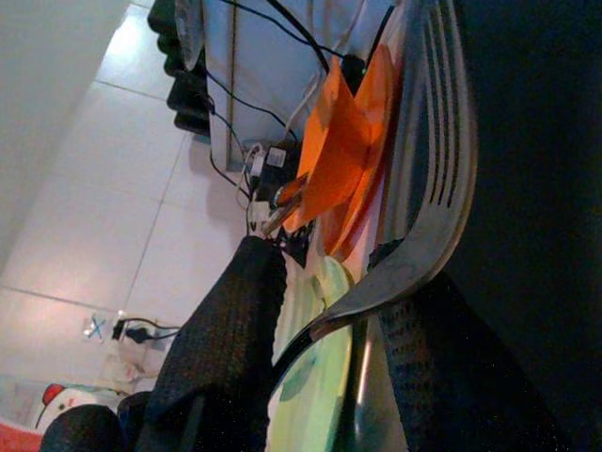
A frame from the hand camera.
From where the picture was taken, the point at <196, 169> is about 989 mm away.
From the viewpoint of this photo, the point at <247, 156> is 887 mm away.
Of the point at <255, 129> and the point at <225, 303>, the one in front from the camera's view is the point at <225, 303>.
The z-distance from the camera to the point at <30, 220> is 909 mm.
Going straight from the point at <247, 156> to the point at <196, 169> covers 184 mm.
